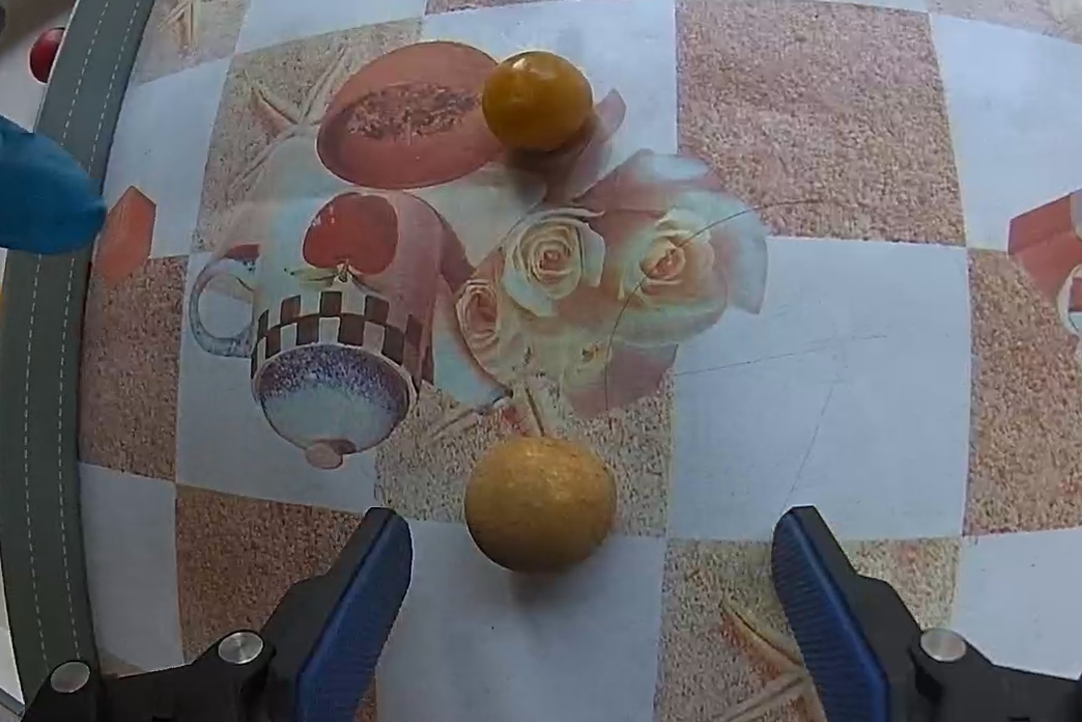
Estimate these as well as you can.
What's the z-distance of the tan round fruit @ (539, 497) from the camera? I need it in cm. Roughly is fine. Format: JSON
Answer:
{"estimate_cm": 11}
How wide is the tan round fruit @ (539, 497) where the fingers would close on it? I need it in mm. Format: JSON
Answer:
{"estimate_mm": 28}
